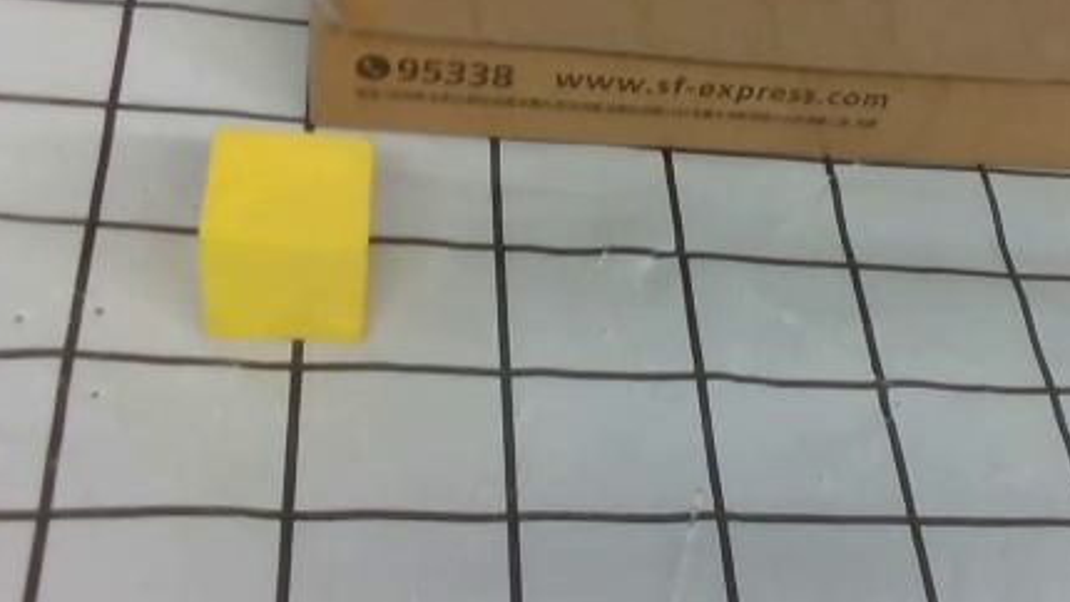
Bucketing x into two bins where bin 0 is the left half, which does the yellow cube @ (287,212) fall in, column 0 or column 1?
column 0
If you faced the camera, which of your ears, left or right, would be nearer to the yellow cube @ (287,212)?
right
